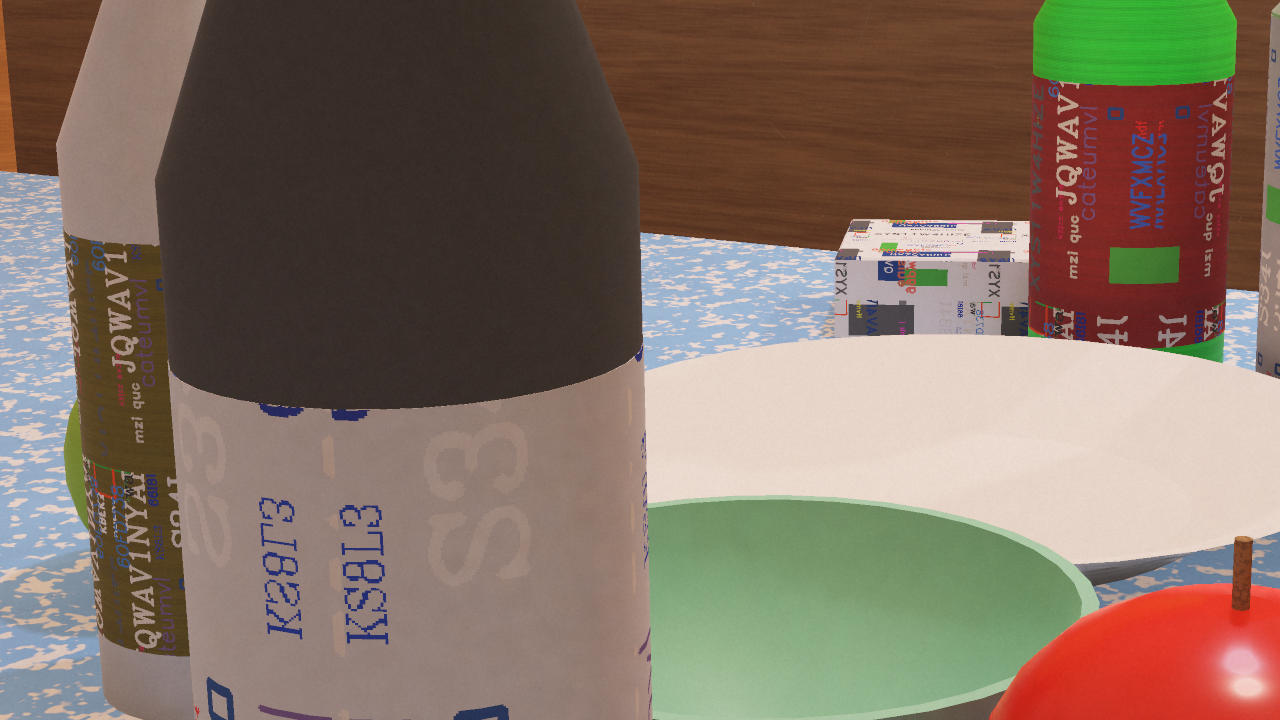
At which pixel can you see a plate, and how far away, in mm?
(984, 438), 640 mm

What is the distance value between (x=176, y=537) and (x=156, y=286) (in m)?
0.051

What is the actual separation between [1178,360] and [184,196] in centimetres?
43.3

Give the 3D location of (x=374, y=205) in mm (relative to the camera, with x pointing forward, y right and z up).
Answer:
(259, -30, 17)

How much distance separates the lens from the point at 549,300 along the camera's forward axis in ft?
0.883

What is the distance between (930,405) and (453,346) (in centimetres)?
40.6

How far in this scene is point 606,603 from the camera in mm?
285

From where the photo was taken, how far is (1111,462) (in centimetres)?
61.6

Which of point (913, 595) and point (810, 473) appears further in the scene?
point (810, 473)

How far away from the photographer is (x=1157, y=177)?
26.65 inches

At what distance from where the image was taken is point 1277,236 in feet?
2.074

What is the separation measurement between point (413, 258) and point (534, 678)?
54mm

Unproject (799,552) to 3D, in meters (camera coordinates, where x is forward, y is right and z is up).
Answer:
(0.464, 0.032, -0.039)

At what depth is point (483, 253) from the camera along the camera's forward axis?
26.3 centimetres

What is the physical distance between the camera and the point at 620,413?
283mm

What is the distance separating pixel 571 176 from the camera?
269mm

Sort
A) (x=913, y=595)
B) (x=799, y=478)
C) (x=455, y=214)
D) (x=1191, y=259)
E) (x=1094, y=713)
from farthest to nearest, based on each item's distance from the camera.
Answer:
1. (x=1191, y=259)
2. (x=799, y=478)
3. (x=913, y=595)
4. (x=1094, y=713)
5. (x=455, y=214)

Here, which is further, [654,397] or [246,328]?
[654,397]
